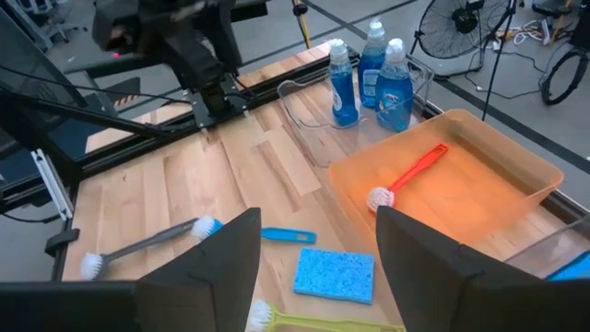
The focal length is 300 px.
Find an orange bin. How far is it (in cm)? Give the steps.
Location: (490, 180)
Edges: (422, 123), (474, 240)
Apparent size = √((474 − 422)² + (240 − 123)²) = 128 px
Physical size ≈ 19.8 cm
Depth = focal length × physical size ÷ apparent size = 300 × 19.8 ÷ 128 = 46.4 cm
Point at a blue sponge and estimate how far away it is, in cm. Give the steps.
Location: (335, 272)
Edges: (297, 269), (373, 279)
Apparent size = √((373 − 297)² + (279 − 269)²) = 77 px
Physical size ≈ 10.2 cm
Depth = focal length × physical size ÷ apparent size = 300 × 10.2 ÷ 77 = 39.7 cm
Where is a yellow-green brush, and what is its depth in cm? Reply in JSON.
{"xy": [267, 318], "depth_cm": 36.2}
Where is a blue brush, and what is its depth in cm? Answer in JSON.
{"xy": [207, 225], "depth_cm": 47.7}
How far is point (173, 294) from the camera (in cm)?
4.3
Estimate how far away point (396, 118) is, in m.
0.558
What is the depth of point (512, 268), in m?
0.064
